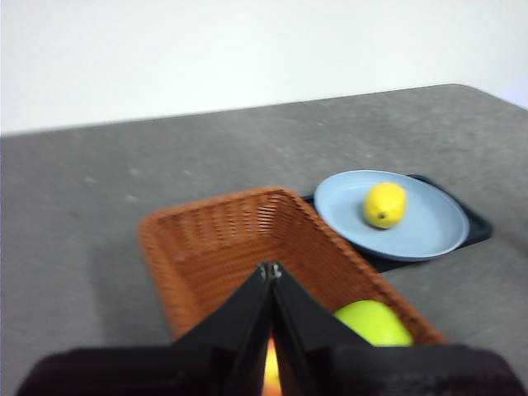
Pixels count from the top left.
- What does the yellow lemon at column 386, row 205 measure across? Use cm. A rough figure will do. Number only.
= 5
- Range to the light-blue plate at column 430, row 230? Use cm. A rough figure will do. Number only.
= 52
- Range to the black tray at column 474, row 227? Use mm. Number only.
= 540
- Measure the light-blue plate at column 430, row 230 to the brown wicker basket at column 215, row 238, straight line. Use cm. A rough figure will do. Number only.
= 29
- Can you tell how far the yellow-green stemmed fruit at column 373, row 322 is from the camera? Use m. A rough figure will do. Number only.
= 0.30
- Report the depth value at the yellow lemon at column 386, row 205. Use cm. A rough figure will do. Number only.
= 49
